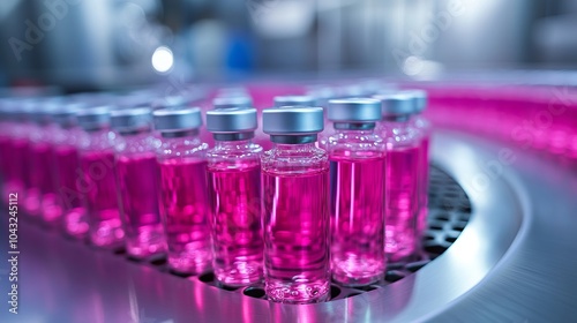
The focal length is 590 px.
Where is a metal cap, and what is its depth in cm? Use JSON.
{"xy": [292, 120], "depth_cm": 18.0}
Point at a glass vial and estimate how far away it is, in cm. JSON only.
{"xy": [294, 207], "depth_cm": 19.4}
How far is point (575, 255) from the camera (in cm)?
19.4
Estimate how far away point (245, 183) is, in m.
0.21
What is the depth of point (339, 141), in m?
0.21
